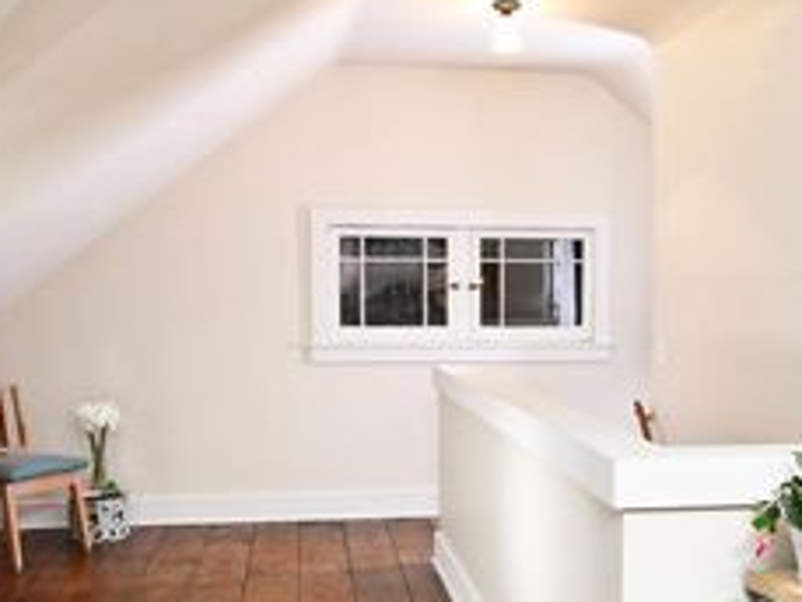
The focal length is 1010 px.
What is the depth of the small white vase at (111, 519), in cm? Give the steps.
Edges: (108, 487), (108, 544)
Real size ≈ 28.0 cm
Apparent size = 544 - 487 = 57 px
Depth = focal length × real size / apparent size = 1010 × 28.0 / 57 = 496.1 cm
